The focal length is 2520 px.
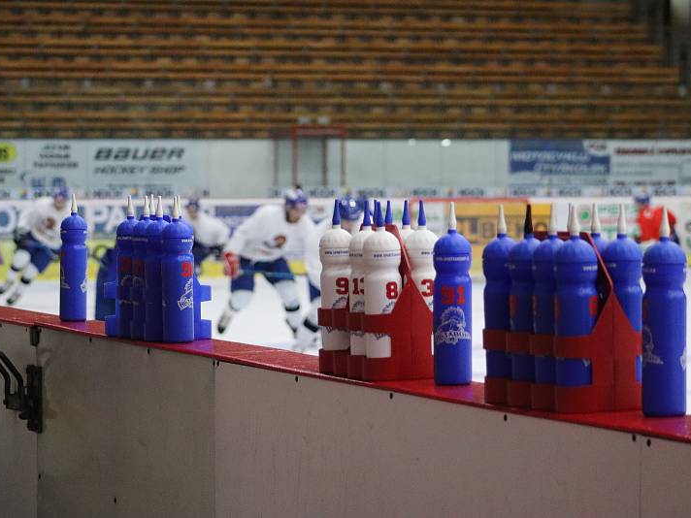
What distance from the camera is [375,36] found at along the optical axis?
47.3 metres

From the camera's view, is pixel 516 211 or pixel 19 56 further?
pixel 19 56

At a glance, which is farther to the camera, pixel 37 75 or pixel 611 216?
pixel 37 75

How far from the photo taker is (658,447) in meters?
4.37

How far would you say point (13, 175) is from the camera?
3772 centimetres

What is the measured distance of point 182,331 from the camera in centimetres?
763

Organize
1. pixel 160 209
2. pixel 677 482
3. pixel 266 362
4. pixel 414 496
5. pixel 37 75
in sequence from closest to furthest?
pixel 677 482
pixel 414 496
pixel 266 362
pixel 160 209
pixel 37 75

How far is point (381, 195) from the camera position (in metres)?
36.4

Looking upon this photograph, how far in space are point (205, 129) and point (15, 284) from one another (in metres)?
12.3

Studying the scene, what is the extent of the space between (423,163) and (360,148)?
102cm

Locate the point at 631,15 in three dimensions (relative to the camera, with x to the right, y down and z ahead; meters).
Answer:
(5.67, -4.84, 49.90)

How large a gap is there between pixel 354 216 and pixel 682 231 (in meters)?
21.4

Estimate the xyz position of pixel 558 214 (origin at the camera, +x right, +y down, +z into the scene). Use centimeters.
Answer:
(284, -59, 3356)

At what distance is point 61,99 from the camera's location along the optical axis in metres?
42.8

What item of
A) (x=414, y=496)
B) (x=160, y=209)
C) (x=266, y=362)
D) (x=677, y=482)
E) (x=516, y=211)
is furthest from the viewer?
(x=516, y=211)

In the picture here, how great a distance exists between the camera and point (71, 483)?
825cm

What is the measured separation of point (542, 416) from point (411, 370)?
1.21 metres

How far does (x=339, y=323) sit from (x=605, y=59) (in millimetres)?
42027

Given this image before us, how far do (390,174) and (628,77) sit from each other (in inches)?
351

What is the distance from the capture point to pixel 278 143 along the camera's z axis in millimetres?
39532

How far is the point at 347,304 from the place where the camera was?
20.9 ft

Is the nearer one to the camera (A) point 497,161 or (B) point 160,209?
(B) point 160,209

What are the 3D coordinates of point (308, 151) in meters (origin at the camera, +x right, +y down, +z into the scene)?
(-0.59, -1.69, 39.78)
